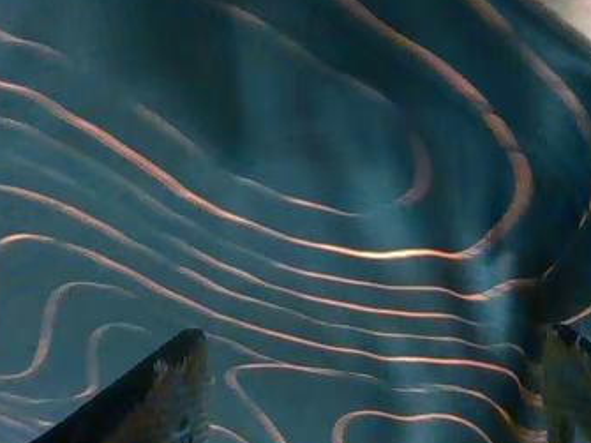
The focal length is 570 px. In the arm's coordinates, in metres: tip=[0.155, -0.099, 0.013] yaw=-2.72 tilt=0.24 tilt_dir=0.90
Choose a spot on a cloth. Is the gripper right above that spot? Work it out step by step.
Cloth: at (203, 110)
Spot straight below the gripper: (402, 262)
Error right in the image ≈ -0.040 m
Error up in the image ≈ 0.031 m
Image right, in the arm's axes = (cos(yaw), sin(yaw)) = (cos(-2.72), sin(-2.72)) = (-0.912, -0.409)
Image up, in the arm's axes = (-sin(yaw), cos(yaw)) = (0.409, -0.912)
Move = error right * image right + error up * image up = -0.040 * (-0.912, -0.409) + 0.031 * (0.409, -0.912) = (0.049, -0.012) m
New position = tip + move = (0.155, -0.099) + (0.049, -0.012) = (0.204, -0.111) m
Distance to move = sqrt(0.049^2 + (-0.012)^2) = 0.050 m
Lined up (within 0.02 m)? 0.050 >= 0.02, so no
